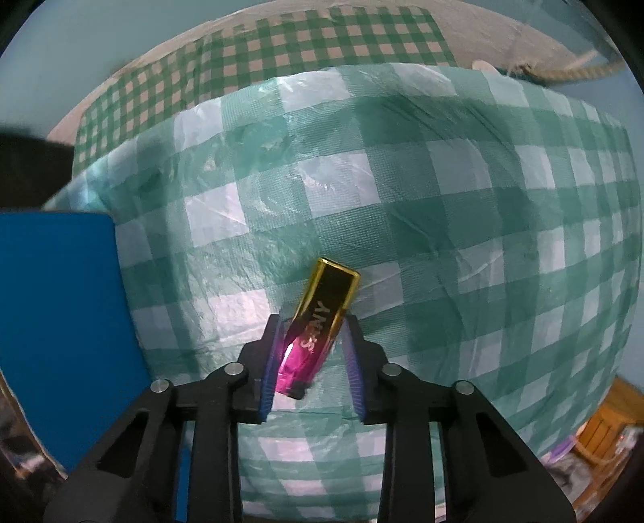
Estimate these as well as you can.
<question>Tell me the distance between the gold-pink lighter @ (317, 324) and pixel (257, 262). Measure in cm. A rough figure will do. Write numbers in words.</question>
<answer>four centimetres</answer>
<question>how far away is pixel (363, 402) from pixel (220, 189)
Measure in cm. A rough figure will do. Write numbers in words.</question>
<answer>twelve centimetres</answer>
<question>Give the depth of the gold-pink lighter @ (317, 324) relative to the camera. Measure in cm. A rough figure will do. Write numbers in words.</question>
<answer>eleven centimetres</answer>
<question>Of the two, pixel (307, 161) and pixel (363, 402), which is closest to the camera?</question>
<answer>pixel (363, 402)</answer>
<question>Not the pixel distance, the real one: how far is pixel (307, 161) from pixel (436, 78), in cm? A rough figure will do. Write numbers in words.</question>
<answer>nine centimetres</answer>
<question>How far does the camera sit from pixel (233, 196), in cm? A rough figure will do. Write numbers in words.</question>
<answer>twelve centimetres</answer>
